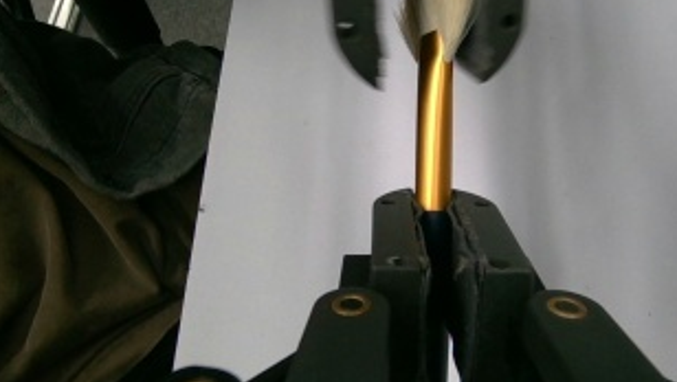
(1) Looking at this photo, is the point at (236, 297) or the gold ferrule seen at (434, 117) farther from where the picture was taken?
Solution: point at (236, 297)
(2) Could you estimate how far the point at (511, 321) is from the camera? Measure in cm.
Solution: 7.2
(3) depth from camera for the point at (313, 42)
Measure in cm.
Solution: 22.9
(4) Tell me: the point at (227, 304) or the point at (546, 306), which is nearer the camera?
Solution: point at (546, 306)
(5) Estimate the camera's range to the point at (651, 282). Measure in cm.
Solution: 15.7
